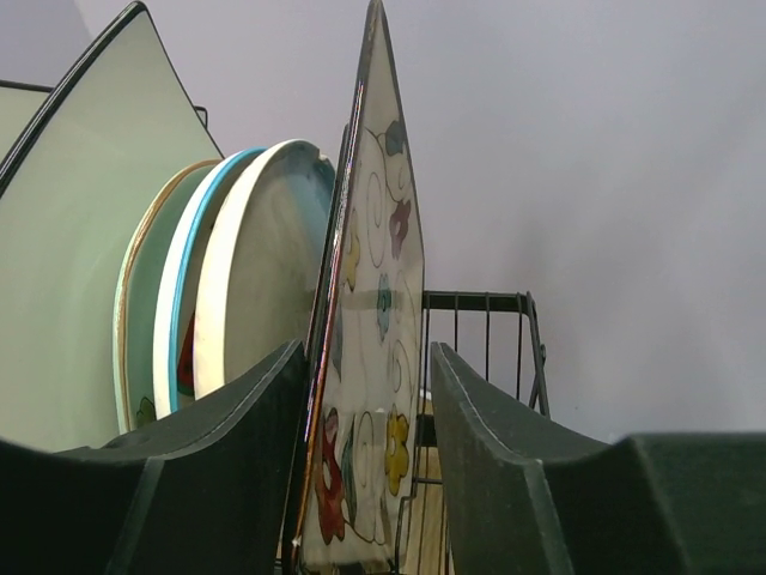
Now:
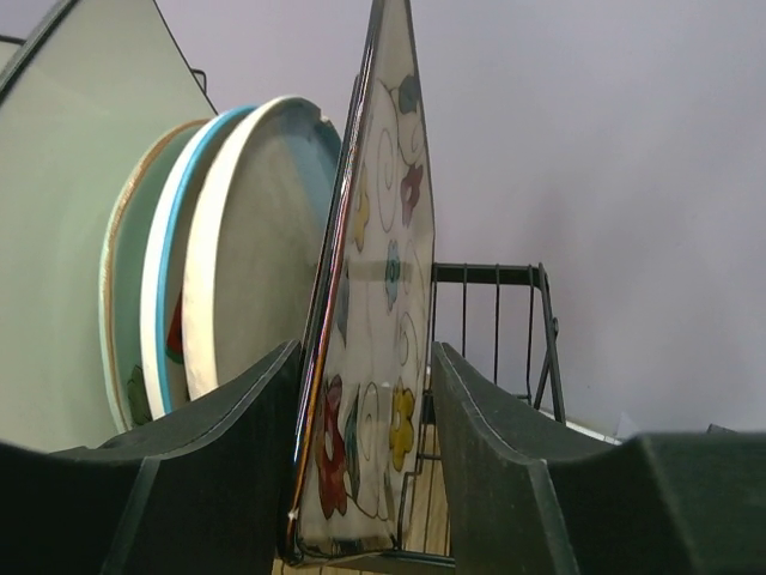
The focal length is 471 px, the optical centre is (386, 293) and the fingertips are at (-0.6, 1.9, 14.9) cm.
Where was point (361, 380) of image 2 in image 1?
[356, 408]
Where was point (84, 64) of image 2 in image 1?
[103, 108]
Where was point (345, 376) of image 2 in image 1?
[340, 406]
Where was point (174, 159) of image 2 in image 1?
[186, 200]
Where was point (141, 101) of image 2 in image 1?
[153, 142]
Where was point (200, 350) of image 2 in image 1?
[210, 385]
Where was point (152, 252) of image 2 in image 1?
[166, 289]
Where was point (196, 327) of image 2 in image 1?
[207, 364]
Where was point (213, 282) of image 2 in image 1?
[224, 319]
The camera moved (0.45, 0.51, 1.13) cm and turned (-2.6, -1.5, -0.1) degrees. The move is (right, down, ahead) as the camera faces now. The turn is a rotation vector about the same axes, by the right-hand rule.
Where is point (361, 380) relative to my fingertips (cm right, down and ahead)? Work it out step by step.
In image 1: (356, 408)
Lens distortion: small
Corrected for the turn = (356, 408) rotated by (2.6, 1.5, 0.1) degrees = (368, 385)
Disparity in x = 368 - 361 = 7 px, too small to triangulate
Estimated depth: about 16.8 cm
Right of the camera = (x - centre x) * depth / focal length = (361 - 386) * 16.8 / 471 = -0.9 cm
Down from the camera = (y - centre y) * depth / focal length = (380 - 293) * 16.8 / 471 = 3.1 cm
Offset = (right, down, depth) - fingertips = (-0.9, 3.1, 16.8) - (-0.6, 1.9, 14.9) = (-0.3, 1.2, 1.9) cm
Would closing now pinch that exact spot? no
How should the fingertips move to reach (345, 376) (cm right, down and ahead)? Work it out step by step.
In image 1: (340, 406)
Lens distortion: small
Corrected for the turn = (340, 406) rotated by (2.6, 1.5, 0.1) degrees = (353, 383)
Disparity in x = 353 - 345 = 8 px, too small to triangulate
Estimated depth: about 14.7 cm
Right of the camera = (x - centre x) * depth / focal length = (345 - 386) * 14.7 / 471 = -1.3 cm
Down from the camera = (y - centre y) * depth / focal length = (376 - 293) * 14.7 / 471 = 2.6 cm
Offset = (right, down, depth) - fingertips = (-1.3, 2.6, 14.7) - (-0.6, 1.9, 14.9) = (-0.7, 0.7, -0.2) cm
Would closing now pinch that exact spot? yes
